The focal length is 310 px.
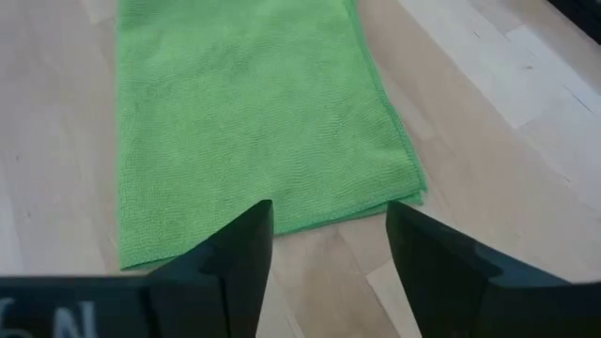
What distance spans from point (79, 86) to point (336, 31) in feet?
0.688

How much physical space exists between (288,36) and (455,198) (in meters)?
0.175

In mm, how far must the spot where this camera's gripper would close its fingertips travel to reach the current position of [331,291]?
89

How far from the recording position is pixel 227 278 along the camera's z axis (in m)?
0.067

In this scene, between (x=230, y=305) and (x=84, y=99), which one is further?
(x=84, y=99)

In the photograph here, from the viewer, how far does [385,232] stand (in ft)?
0.624

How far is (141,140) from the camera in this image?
0.220 meters

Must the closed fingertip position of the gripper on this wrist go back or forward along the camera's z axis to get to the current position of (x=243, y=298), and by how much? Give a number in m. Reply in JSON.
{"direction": "back", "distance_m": 0.028}

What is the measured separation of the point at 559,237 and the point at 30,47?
41.8 cm

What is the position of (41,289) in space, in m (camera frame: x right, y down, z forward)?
(-0.030, 0.014, 0.035)

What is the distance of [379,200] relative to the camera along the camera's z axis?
0.196 meters

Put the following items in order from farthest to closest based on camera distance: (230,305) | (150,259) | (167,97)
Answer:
(167,97) > (150,259) > (230,305)

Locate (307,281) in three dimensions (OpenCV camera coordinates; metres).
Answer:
(0.004, 0.067, 0.182)

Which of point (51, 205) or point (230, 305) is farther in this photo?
point (51, 205)

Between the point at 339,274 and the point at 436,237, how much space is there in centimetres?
11.7

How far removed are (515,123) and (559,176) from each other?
1.74 inches

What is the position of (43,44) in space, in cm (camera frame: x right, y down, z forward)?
(-21.7, -10.6, 25.5)

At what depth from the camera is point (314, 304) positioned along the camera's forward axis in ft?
0.584

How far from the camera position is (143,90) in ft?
0.769

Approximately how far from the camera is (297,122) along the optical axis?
8.61 inches

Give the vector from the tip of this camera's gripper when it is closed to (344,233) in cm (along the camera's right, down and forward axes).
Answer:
(1.7, 2.1, 8.2)

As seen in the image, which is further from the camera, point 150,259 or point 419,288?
point 150,259

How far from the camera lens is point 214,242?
2.87 inches

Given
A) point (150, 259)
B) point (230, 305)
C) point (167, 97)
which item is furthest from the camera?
point (167, 97)

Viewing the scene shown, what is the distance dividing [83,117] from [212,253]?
0.738 feet

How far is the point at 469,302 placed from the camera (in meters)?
0.062

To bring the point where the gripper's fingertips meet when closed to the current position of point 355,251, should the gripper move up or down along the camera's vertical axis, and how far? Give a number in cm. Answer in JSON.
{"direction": "down", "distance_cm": 3.2}
